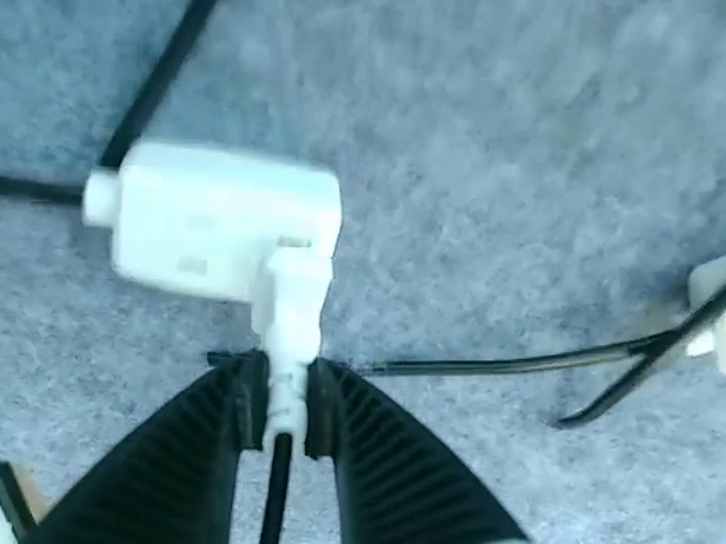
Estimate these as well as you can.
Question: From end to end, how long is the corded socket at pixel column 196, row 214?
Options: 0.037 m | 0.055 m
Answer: 0.055 m

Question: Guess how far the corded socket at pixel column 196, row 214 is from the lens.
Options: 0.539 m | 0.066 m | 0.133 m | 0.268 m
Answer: 0.133 m

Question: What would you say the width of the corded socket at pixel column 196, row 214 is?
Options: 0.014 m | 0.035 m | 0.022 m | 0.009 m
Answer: 0.035 m

